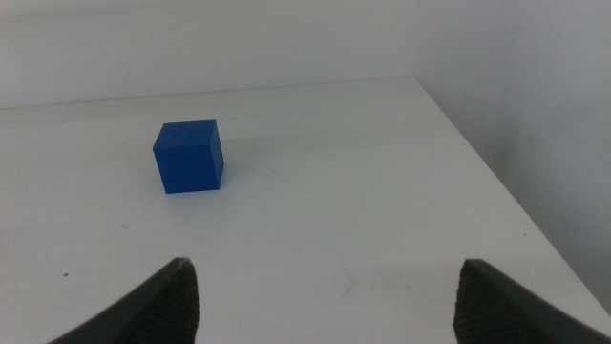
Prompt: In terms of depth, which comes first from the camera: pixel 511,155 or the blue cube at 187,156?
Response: The blue cube at 187,156.

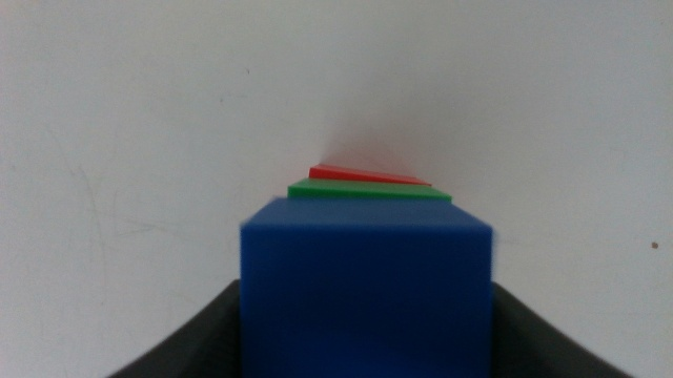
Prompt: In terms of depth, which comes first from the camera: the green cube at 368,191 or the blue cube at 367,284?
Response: The blue cube.

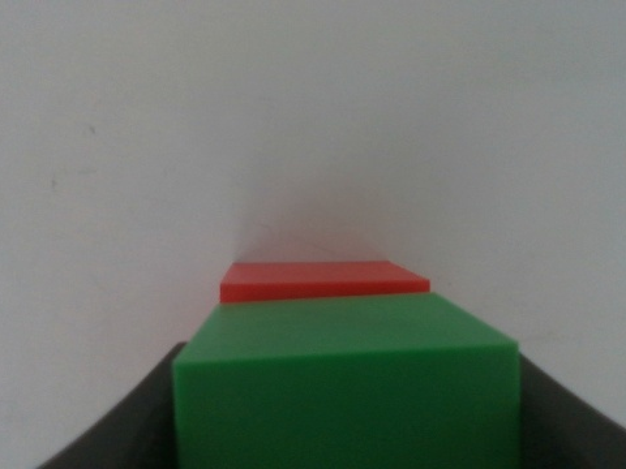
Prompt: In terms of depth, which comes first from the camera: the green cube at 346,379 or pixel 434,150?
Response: The green cube at 346,379.

